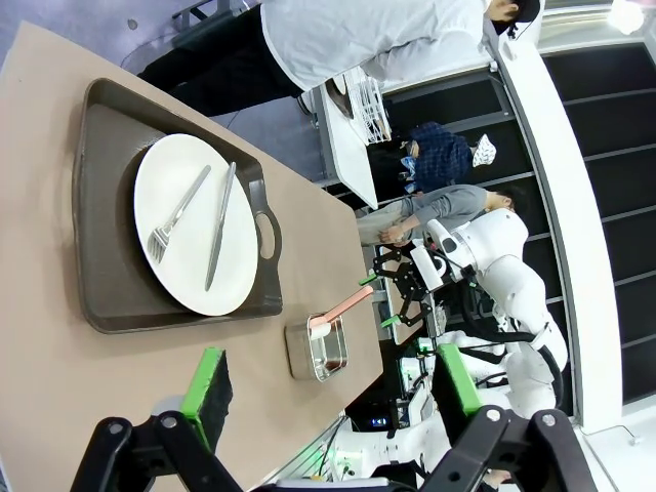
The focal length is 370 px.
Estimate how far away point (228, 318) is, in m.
0.506
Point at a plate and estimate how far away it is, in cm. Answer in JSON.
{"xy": [171, 164], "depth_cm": 46.0}
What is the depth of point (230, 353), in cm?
51.4
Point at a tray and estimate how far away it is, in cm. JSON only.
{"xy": [124, 299], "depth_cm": 35.9}
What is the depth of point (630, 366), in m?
3.204
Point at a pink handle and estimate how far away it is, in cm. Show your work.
Location: (367, 289)
Opposite edges: (326, 318), (371, 287)
Span in the image = √((371 − 326)² + (318 − 287)²) = 55 px
Physical span ≈ 10.6 cm
Depth = focal length × physical span ÷ span in the image = 370 × 10.6 ÷ 55 = 71.3 cm
